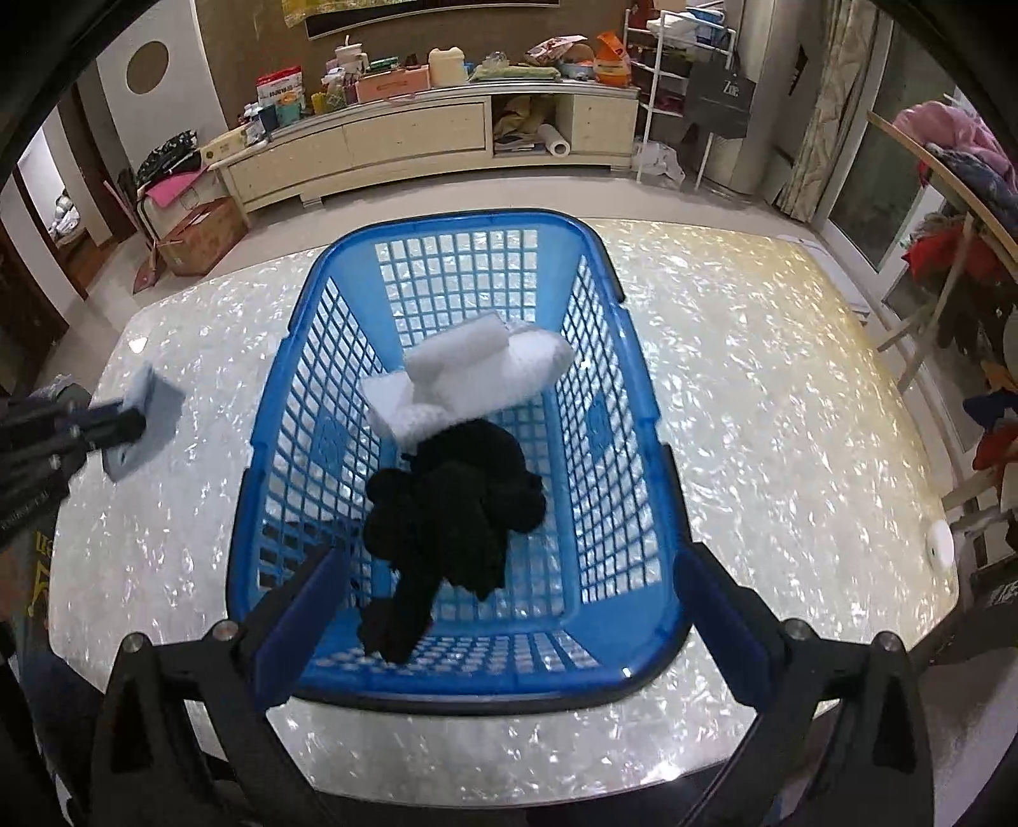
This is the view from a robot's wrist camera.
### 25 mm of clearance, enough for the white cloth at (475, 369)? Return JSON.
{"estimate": false}

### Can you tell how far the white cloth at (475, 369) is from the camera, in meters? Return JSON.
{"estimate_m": 0.212}

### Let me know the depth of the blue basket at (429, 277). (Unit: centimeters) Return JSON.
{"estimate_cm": 25.7}

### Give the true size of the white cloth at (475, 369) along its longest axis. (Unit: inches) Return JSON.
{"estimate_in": 5.0}

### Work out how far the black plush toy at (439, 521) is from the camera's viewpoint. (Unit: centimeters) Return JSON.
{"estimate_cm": 17.5}

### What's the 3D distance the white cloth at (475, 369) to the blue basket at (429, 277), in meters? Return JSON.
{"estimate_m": 0.096}

